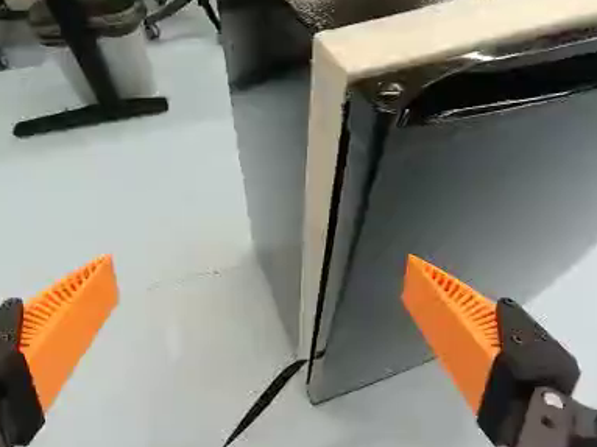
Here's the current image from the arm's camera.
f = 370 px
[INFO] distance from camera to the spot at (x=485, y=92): 217 mm.
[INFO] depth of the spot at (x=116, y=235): 1057 mm.
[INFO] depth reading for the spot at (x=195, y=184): 1166 mm.
